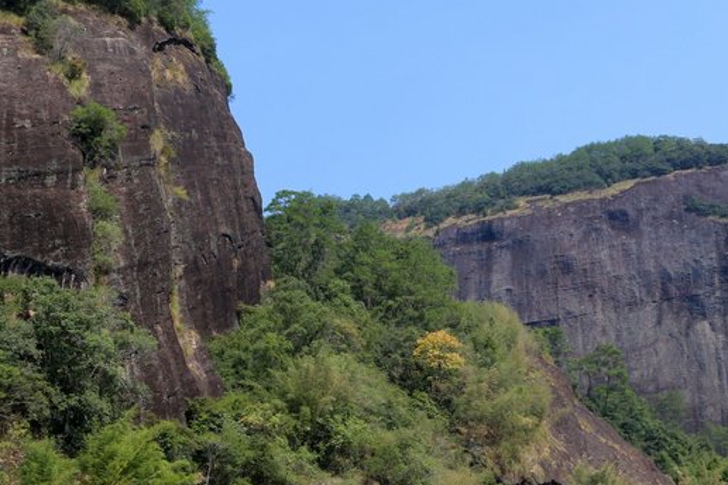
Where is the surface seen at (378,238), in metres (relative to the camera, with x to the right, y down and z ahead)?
(0.77, -0.19, 56.03)

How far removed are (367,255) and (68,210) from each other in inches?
850

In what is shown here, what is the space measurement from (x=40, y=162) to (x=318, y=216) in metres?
21.1

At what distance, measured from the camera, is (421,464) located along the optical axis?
36763 mm

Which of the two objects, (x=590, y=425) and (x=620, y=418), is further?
(x=620, y=418)

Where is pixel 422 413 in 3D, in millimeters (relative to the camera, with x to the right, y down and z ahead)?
(2357, 6938, 43413)

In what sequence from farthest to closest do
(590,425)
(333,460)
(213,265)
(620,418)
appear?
(620,418), (590,425), (213,265), (333,460)

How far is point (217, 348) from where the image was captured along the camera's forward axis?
1620 inches

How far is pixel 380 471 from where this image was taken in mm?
36127

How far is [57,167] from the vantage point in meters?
35.6

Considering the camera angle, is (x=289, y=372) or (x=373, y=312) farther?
(x=373, y=312)

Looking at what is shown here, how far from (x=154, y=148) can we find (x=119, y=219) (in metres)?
5.48

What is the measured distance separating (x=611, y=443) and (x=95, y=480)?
40015 mm

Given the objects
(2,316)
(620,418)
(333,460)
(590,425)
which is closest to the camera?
(2,316)

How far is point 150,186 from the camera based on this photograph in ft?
128

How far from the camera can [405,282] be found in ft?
176

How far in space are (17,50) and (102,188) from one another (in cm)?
661

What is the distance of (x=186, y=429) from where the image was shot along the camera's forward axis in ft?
111

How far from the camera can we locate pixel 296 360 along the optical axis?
3906cm

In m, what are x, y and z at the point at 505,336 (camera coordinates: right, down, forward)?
(7.31, 4.85, 55.67)

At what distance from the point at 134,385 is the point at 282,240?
21.3 meters

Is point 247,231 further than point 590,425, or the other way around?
point 590,425

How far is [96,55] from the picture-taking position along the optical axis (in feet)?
134
